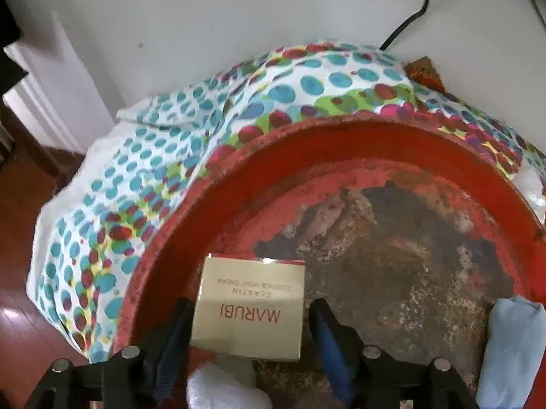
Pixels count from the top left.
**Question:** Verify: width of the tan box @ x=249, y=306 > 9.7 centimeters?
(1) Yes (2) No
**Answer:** 2

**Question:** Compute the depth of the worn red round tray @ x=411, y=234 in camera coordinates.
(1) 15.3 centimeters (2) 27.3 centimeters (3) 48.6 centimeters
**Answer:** 1

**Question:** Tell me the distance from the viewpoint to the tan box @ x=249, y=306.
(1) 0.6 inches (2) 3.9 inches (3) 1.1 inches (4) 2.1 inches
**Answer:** 2

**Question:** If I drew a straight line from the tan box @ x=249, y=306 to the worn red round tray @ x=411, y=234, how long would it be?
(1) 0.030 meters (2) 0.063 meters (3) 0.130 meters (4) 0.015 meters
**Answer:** 3

